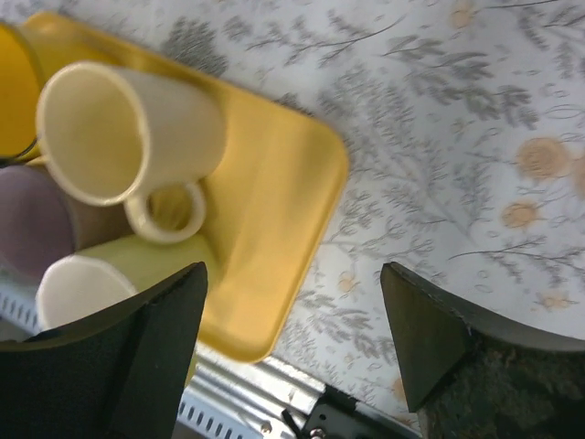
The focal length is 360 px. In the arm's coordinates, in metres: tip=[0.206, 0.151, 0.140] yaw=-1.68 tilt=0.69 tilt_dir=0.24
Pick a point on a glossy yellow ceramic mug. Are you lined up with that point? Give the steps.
Glossy yellow ceramic mug: at (33, 55)
Where the gripper would land if it went straight down: (344, 208)
Gap right in the image ≈ -0.180 m
Gap up in the image ≈ 0.103 m
Image right, in the arm's axes = (cos(yaw), sin(yaw)) = (cos(-1.68), sin(-1.68)) = (-0.109, -0.994)
Image up, in the arm's axes = (-sin(yaw), cos(yaw)) = (0.994, -0.109)
Move = gap right * image right + gap up * image up = -0.180 * (-0.109, -0.994) + 0.103 * (0.994, -0.109) = (0.122, 0.168) m
New position = tip + move = (0.206, 0.151) + (0.122, 0.168) = (0.328, 0.319) m
Length of the move = sqrt(0.122^2 + 0.168^2) = 0.208 m
Lined up (within 0.02 m)? 0.208 >= 0.02, so no
